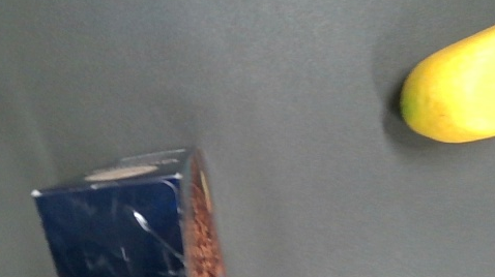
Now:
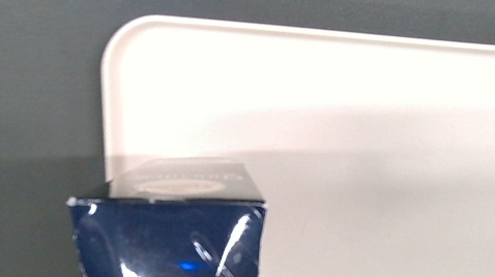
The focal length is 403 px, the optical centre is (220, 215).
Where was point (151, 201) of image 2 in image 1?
moved
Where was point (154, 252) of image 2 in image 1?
moved
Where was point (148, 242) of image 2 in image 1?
moved
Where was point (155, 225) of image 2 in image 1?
moved
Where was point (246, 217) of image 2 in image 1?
moved
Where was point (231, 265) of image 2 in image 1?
moved
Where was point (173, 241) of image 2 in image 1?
moved
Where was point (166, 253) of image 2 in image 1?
moved
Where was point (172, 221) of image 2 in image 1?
moved
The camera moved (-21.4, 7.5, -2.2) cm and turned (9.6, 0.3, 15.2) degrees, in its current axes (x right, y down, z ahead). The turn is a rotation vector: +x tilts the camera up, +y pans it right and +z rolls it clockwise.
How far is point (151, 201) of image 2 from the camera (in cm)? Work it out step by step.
Match in image 1: it moved, so can't triangulate
Depth by eye ≈ 8.1 cm
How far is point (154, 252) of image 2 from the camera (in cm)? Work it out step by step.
Match in image 1: it moved, so can't triangulate
Depth by eye ≈ 8.1 cm
